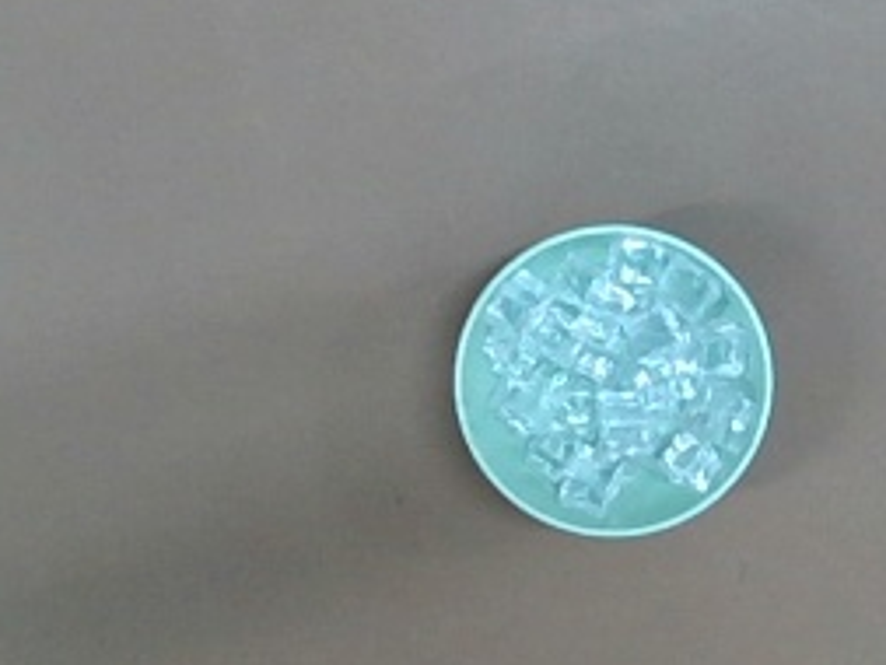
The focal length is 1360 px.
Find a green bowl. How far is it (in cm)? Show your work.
Pixel: (481, 393)
Edges: (453, 381), (775, 381)
Apparent span = 775 − 453 = 322 px
True span ≈ 13.7 cm
Depth = focal length × true span ÷ apparent span = 1360 × 13.7 ÷ 322 = 57.9 cm
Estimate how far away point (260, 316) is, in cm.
62.4
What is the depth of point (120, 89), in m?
0.612
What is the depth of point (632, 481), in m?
0.591
